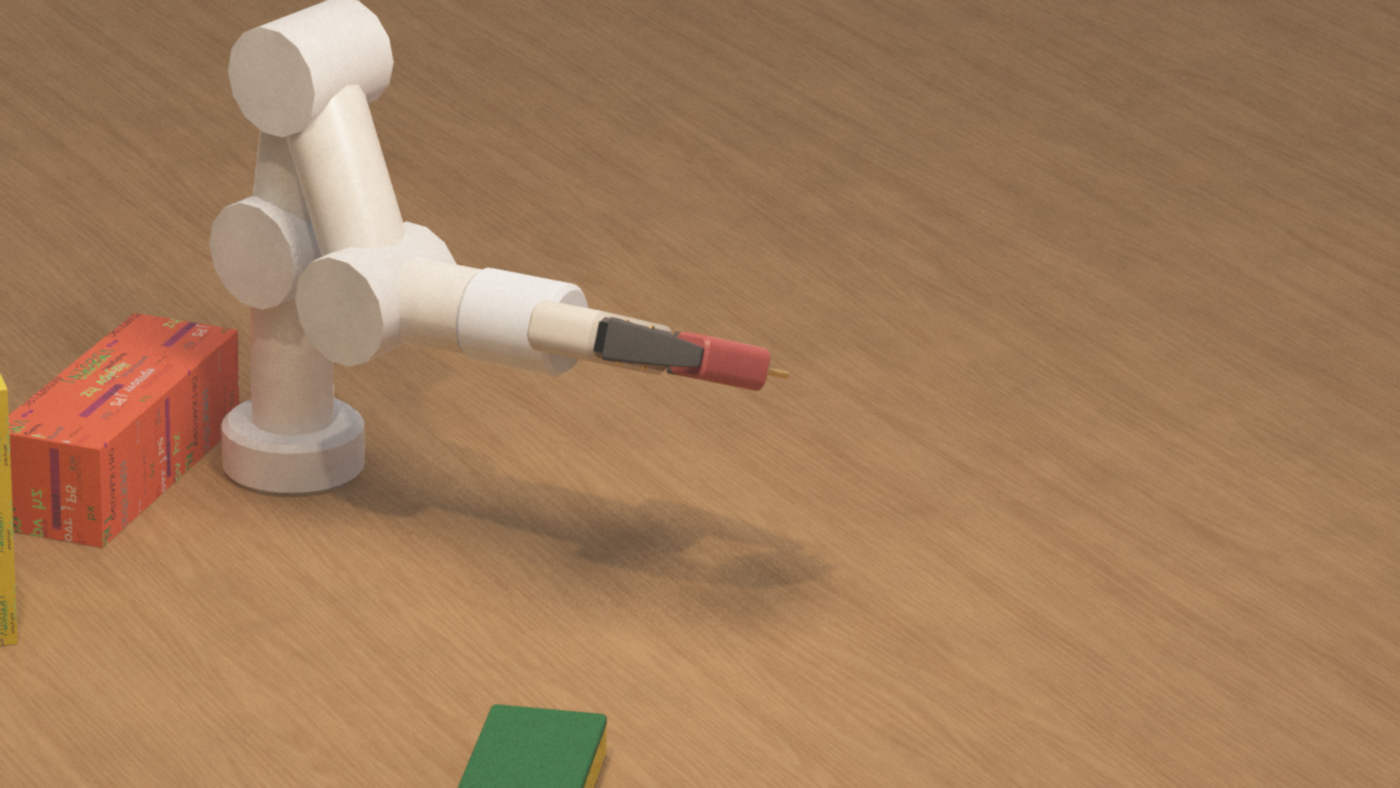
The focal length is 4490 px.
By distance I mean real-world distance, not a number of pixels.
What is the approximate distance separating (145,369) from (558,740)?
49.1 centimetres

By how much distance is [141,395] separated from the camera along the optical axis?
2.800 metres

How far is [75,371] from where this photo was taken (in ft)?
9.292

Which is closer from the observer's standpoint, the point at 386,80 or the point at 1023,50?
the point at 386,80

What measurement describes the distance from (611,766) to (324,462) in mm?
398

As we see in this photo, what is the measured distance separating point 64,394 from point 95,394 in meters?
0.019

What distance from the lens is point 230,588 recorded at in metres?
2.707

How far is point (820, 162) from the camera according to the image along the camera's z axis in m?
3.398

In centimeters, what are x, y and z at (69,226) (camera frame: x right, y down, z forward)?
(-45.5, -12.1, 324.0)

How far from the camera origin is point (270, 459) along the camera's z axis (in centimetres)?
281.6

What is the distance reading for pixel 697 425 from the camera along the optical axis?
9.661 ft

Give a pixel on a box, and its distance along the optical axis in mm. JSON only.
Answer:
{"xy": [120, 427], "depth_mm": 2755}

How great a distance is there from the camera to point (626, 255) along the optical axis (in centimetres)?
321.5

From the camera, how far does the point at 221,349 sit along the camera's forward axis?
2.881 meters

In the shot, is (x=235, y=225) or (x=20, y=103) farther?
(x=20, y=103)

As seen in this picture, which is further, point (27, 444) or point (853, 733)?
point (27, 444)

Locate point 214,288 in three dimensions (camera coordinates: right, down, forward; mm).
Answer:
(-340, -74, 3140)

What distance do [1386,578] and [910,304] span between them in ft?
1.657
